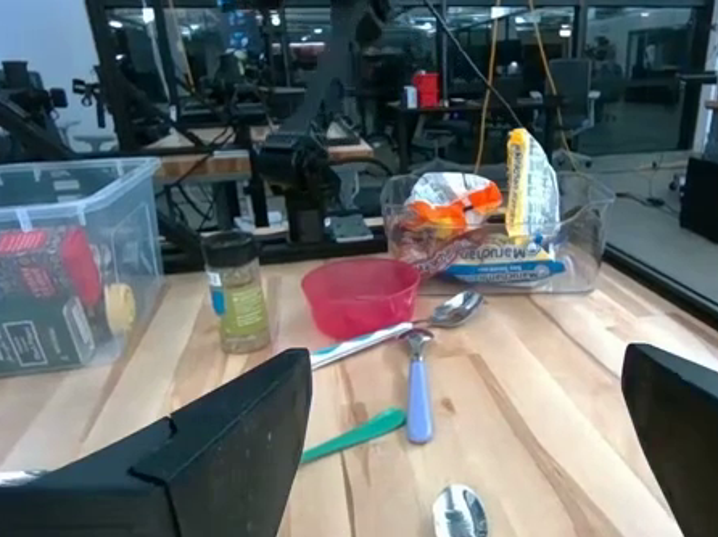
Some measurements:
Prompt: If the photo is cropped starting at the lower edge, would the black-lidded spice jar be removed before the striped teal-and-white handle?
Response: No

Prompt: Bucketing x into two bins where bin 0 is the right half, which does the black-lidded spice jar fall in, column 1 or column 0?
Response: Column 1

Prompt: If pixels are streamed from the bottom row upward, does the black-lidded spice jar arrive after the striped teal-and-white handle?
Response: Yes

